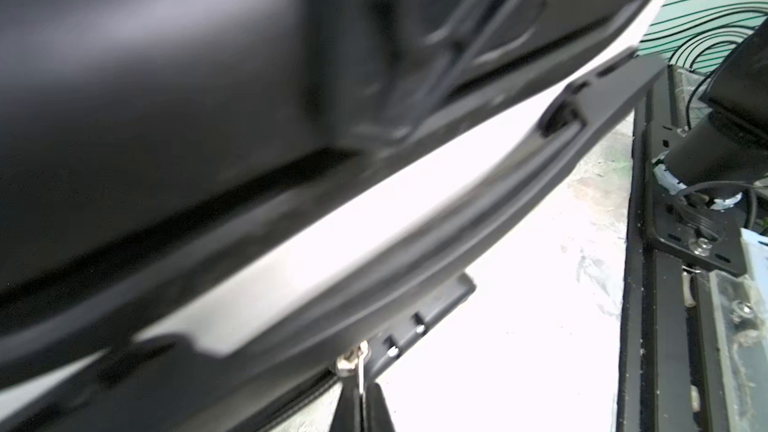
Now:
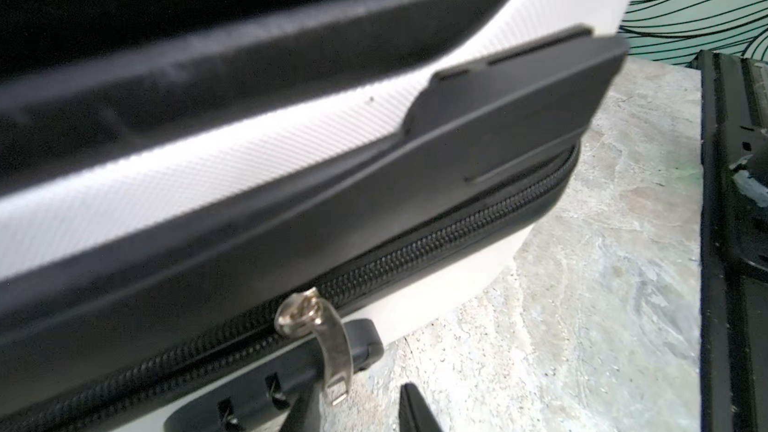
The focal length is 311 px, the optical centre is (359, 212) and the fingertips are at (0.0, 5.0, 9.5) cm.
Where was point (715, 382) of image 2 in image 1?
[630, 332]
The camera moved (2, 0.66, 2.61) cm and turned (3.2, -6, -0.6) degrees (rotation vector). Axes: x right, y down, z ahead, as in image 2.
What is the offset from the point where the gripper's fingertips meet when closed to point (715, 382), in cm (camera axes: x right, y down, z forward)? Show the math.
Same point in image 1: (630, 332)
Lens distortion: small
With the camera's turn undone = (630, 332) rotated by (-3.2, 6, 0.6) degrees = (700, 370)
Parallax in x = 700 - 715 = -15 px
Pixels from centre = 700 - 359 = 341 px
Depth = (focal length * move right - pixels from centre * move ahead) / parallax = (311 * 2 - 341 * 2.61) / (-15) = (622 - 890.01) / (-15) = -268.01 / (-15) = 17.9 cm
Right of the camera ≈ 20.6 cm
Down from the camera ≈ 9.2 cm
From the fingertips = (right, down, depth) - fingertips = (20.6, 9.2, 17.9) - (0.0, 5.0, 9.5) = (20.6, 4.2, 8.4) cm
If I closed now, would that point be between the fingertips? no
